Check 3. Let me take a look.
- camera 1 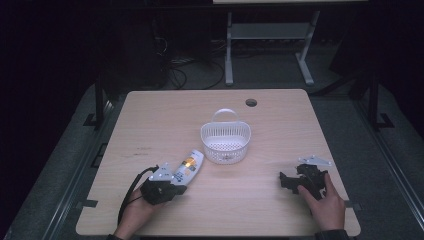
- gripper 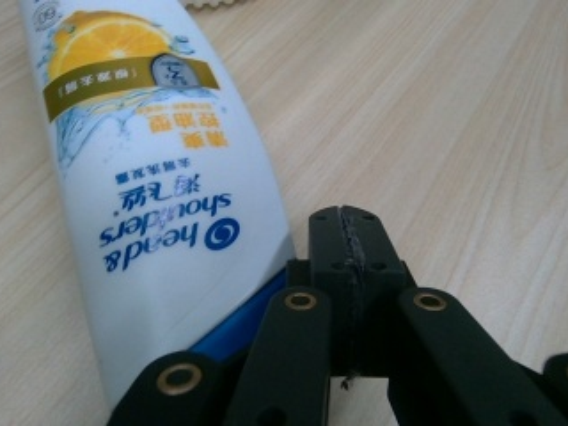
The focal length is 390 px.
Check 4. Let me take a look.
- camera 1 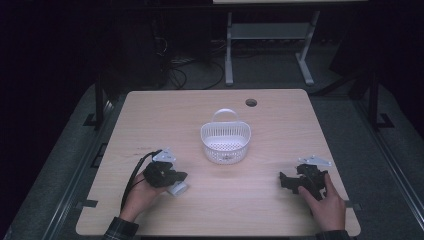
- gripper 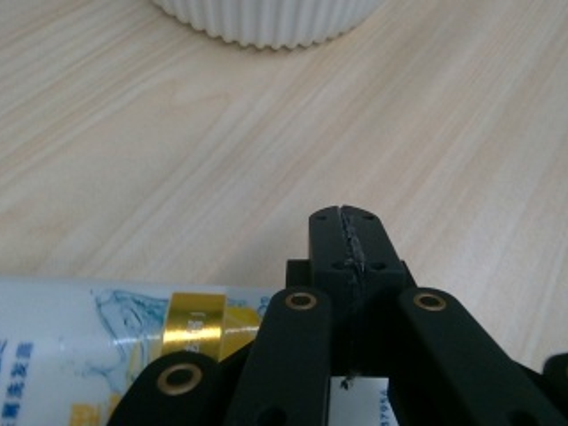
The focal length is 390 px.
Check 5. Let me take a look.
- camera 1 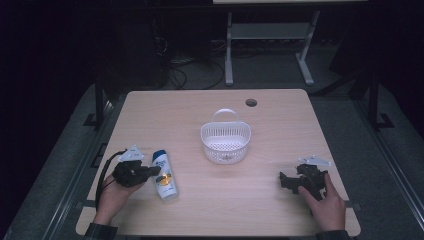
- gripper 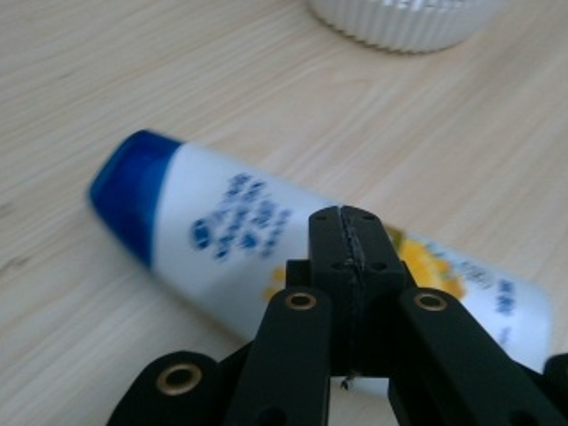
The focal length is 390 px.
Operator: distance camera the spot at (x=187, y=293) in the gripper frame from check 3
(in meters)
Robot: approximately 0.098 meters
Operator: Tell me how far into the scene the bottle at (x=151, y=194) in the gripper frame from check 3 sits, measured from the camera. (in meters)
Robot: approximately 0.098 meters
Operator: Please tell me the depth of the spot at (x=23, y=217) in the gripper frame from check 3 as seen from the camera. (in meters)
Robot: approximately 0.132 meters
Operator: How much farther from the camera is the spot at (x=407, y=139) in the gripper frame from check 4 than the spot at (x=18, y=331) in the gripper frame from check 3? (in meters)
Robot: 0.050 meters
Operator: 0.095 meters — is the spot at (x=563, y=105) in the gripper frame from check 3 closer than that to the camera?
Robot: no
